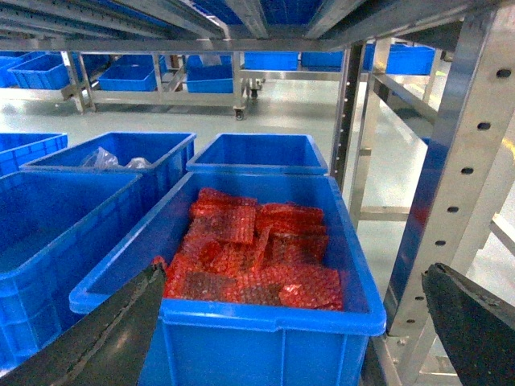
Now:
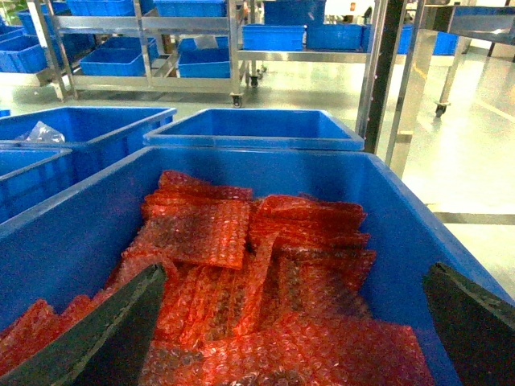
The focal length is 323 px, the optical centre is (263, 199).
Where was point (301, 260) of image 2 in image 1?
[285, 241]
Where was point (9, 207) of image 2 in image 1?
[119, 211]
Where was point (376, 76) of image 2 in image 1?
[343, 115]
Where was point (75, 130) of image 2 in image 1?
[118, 151]
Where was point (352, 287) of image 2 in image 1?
[315, 257]
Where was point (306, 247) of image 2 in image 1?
[288, 233]
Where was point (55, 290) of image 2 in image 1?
[159, 253]
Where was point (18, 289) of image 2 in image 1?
[150, 250]
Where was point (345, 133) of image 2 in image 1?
[318, 161]
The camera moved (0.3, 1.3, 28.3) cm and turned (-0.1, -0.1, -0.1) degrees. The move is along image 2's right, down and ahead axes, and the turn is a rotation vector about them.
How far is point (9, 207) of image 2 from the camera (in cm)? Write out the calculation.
In image 1: (119, 211)
Lens distortion: small
Without the rotation = (119, 211) rotated by (0.1, 0.1, 0.1) degrees = (120, 210)
Shift in x = 120 - 9 = 111 px
Pixels from centre = 120 - 263 = -143 px
Depth = (focal length * move right - pixels from centre * move ahead) / shift = (323 * 0.3 - (-143) * 28.3) / 111 = (96.9 - (-4046.9)) / 111 = 4143.8 / 111 = 37.3 cm
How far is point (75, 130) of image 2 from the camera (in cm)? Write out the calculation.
In image 1: (118, 151)
Lens distortion: small
Without the rotation = (118, 151) rotated by (0.1, 0.1, 0.1) degrees = (119, 150)
Shift in x = 119 - 75 = 44 px
Pixels from centre = 119 - 263 = -144 px
Depth = (focal length * move right - pixels from centre * move ahead) / shift = (323 * 0.3 - (-144) * 28.3) / 44 = (96.9 - (-4075.2)) / 44 = 4172.1 / 44 = 94.8 cm
